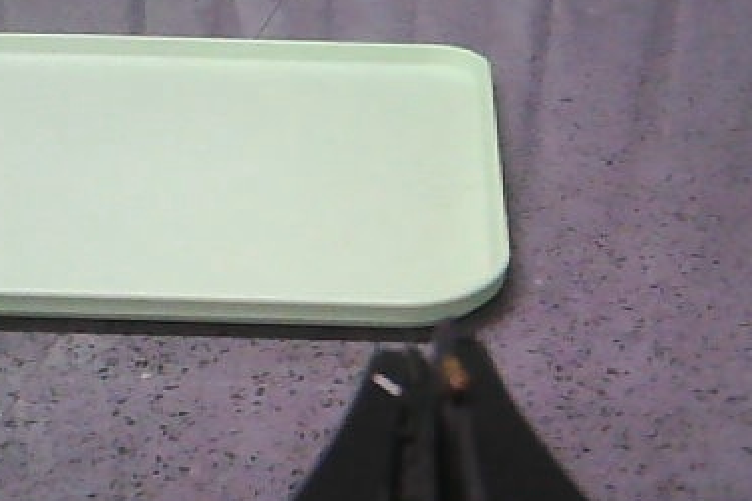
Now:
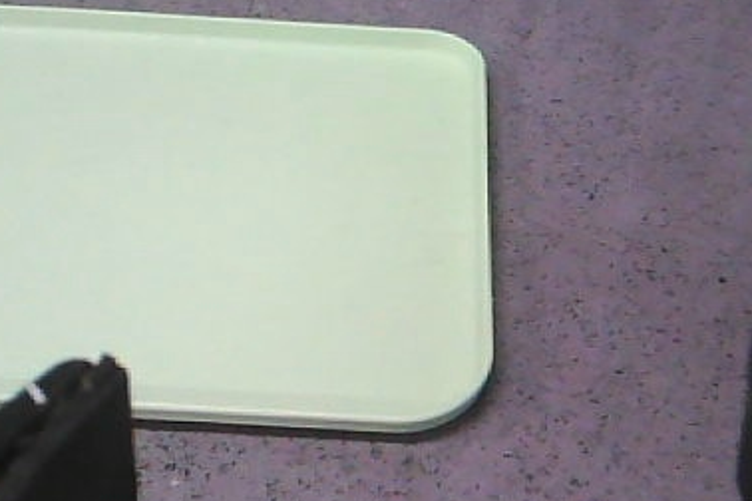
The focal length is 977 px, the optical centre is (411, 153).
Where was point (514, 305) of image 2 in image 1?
[532, 238]
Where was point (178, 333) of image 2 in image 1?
[159, 258]
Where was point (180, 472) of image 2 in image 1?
[152, 367]
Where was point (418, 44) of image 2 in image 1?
[422, 61]
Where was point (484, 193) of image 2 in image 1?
[494, 152]
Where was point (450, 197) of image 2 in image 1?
[458, 162]
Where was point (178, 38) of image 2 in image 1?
[176, 62]
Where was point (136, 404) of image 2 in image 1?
[106, 304]
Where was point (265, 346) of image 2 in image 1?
[256, 267]
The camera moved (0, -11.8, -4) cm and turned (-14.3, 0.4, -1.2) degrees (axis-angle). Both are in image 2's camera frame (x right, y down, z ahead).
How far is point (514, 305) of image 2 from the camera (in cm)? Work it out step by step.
Match in image 1: (532, 238)
Lens distortion: small
With the camera's turn undone = (532, 238) rotated by (14.3, -0.4, 1.2) degrees = (527, -5)
Shift in y = -5 - 305 = -310 px
Pixels from centre = -5 - 153 = -158 px
Depth = (focal length * move down - pixels from centre * move ahead) / shift = (977 * (-11.8) - (-158) * (-4)) / (-310) = (-11528.6 - 632) / (-310) = -12160.6 / (-310) = 39.2 cm
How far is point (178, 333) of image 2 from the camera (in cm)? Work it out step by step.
Match in image 1: (159, 258)
Lens distortion: small
With the camera's turn undone = (159, 258) rotated by (14.3, -0.4, 1.2) degrees = (151, 7)
Shift in y = 7 - 333 = -326 px
Pixels from centre = 7 - 153 = -146 px
Depth = (focal length * move down - pixels from centre * move ahead) / shift = (977 * (-11.8) - (-146) * (-4)) / (-326) = (-11528.6 - 584) / (-326) = -12112.6 / (-326) = 37.2 cm
